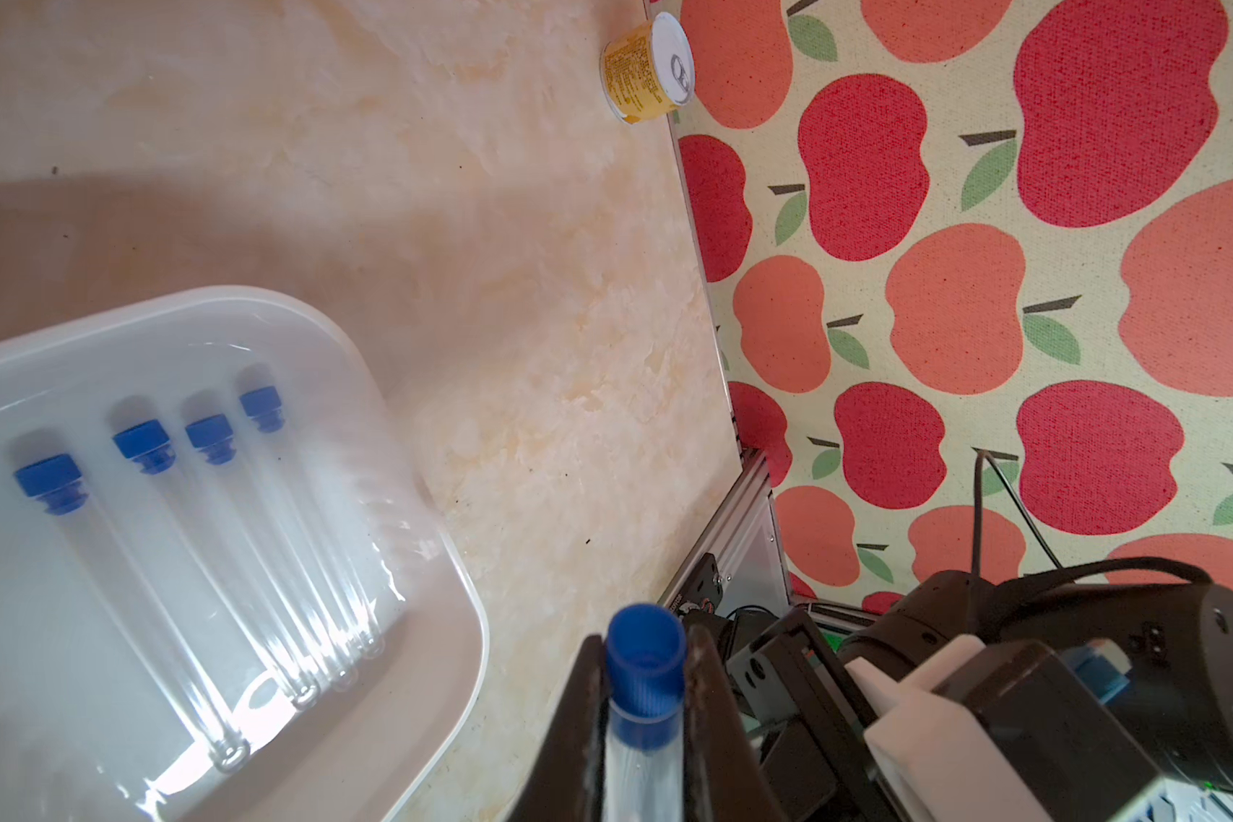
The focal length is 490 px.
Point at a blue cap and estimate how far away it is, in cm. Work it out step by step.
Pixel: (644, 643)
Endpoints: (609, 676), (683, 676)
Apparent size = 683 - 609 = 74 px
True size ~ 1.3 cm
Depth = focal length * true size / apparent size = 490 * 1.3 / 74 = 8.6 cm
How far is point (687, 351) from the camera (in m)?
0.599
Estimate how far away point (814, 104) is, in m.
0.555
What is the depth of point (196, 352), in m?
0.229
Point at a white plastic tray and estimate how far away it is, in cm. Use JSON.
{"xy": [71, 742], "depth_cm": 20.0}
